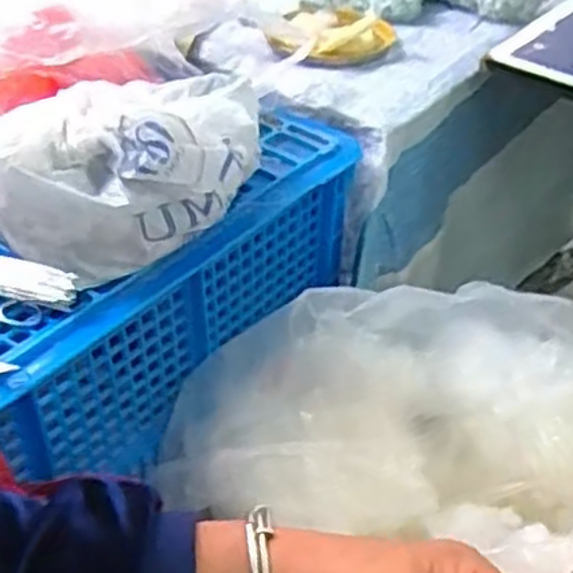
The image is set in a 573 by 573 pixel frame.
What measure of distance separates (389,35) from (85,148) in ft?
1.53

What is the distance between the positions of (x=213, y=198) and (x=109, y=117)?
96 millimetres

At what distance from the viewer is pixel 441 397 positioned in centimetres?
79.2

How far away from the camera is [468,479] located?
0.80 meters

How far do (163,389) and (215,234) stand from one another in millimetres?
141

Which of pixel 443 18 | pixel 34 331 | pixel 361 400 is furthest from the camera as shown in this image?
pixel 443 18

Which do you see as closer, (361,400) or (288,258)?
(361,400)

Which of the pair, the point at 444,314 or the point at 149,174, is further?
the point at 444,314

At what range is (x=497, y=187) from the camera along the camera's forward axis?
3.793ft

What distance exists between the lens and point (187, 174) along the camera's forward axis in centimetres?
62.1

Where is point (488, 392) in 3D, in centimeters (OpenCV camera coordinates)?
(18.7, 9.8, 78.5)

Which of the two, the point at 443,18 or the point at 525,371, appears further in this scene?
the point at 443,18

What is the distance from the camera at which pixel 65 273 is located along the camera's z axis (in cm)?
60.3

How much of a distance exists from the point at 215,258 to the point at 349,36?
0.36 meters

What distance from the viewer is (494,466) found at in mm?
797

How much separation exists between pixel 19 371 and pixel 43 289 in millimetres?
75

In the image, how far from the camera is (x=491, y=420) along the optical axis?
0.79 m

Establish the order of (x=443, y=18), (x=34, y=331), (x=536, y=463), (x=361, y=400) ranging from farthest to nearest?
(x=443, y=18) > (x=536, y=463) > (x=361, y=400) > (x=34, y=331)

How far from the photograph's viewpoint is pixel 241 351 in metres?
0.70

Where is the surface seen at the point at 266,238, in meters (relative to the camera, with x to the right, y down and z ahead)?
(-0.018, -0.042, 0.762)

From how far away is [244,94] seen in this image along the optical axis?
705mm

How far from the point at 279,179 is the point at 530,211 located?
0.65 metres

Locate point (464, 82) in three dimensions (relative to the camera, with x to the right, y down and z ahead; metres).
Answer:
(0.188, -0.215, 0.922)
